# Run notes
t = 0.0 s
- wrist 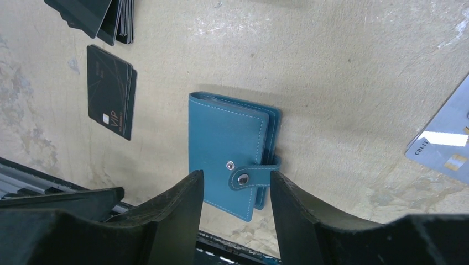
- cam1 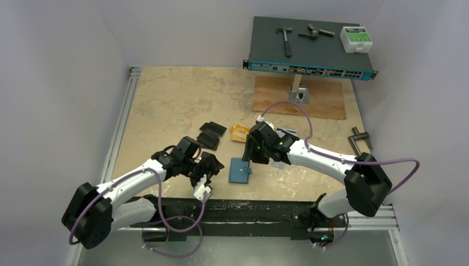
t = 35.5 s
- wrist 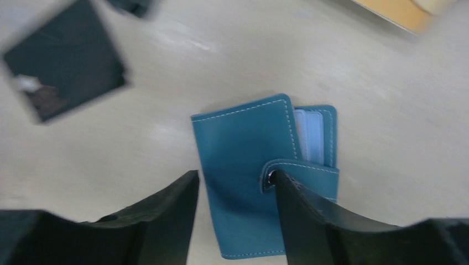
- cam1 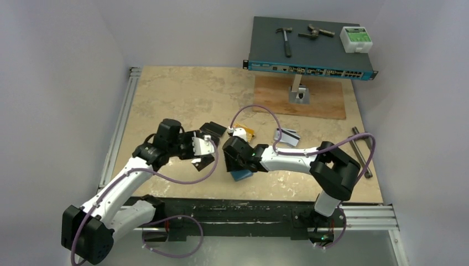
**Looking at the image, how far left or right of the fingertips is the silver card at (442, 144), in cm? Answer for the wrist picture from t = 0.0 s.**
right: 13.5 cm

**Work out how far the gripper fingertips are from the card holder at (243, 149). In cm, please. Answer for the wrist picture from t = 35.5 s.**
2.1 cm

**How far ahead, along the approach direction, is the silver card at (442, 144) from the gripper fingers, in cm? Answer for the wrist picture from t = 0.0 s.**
2.0 cm

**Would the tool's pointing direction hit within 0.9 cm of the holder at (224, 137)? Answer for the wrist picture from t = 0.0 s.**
nope

